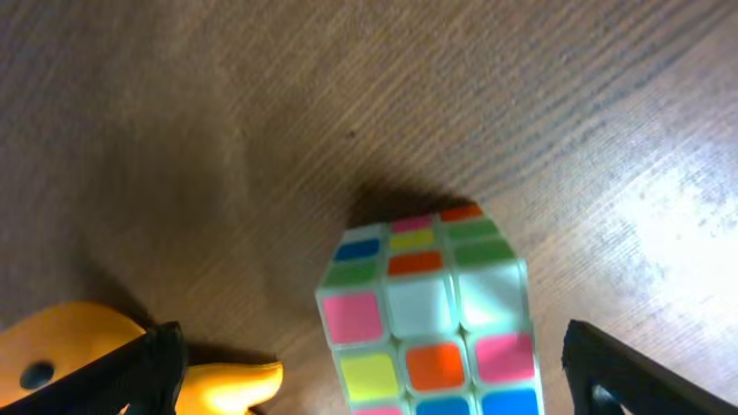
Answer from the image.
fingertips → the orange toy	11.2 cm
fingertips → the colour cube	1.9 cm
